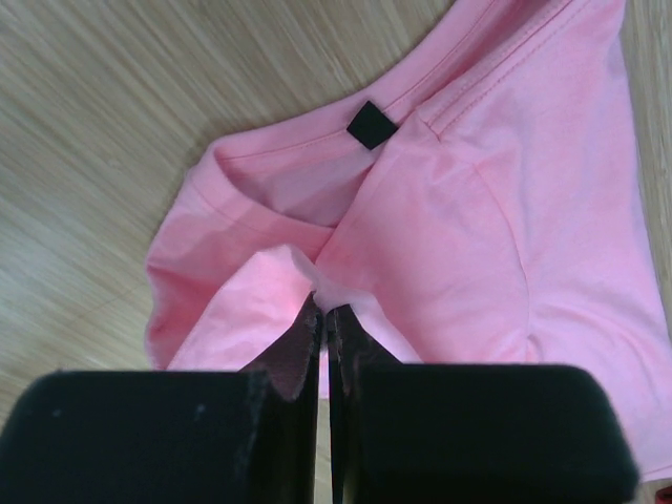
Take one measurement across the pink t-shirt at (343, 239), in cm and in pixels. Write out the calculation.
Real size ≈ 28.3 cm
Edges: (154, 239), (647, 239)
Apparent size = 647 - 154 = 493 px
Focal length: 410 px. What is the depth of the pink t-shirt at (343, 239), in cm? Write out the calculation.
Depth = focal length · real size / apparent size = 410 · 28.3 / 493 = 23.5 cm
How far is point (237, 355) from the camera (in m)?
0.20
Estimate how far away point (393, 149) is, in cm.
18.9
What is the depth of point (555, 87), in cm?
17.8
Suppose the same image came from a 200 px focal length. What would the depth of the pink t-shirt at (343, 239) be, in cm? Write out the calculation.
Depth = focal length · real size / apparent size = 200 · 28.3 / 493 = 11.5 cm
